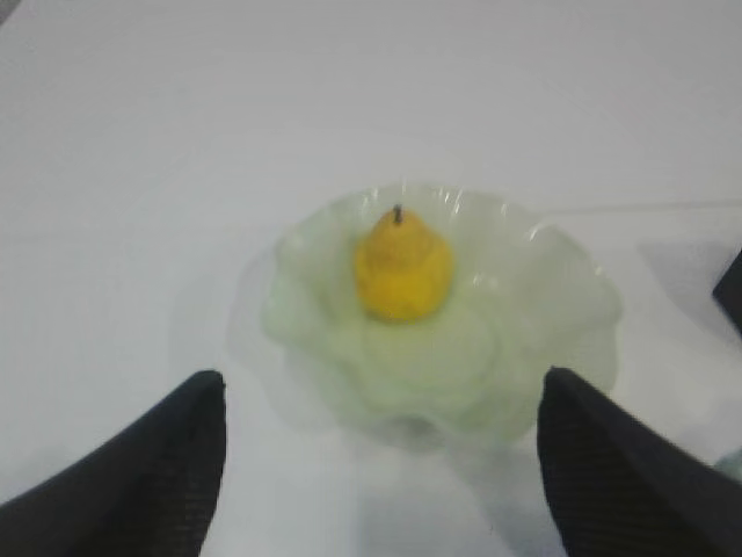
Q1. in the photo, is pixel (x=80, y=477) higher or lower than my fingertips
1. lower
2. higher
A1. 1.

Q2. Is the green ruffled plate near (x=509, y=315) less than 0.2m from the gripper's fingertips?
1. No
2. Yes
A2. 1.

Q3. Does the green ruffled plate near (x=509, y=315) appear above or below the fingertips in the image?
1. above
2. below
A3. 1.

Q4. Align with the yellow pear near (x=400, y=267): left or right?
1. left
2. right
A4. 2.

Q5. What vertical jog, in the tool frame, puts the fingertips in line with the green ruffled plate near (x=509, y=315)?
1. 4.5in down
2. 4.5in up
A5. 1.

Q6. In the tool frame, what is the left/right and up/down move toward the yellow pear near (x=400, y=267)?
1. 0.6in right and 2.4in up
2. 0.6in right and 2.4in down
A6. 2.

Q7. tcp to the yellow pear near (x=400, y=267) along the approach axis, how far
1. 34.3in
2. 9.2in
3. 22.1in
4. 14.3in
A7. 2.

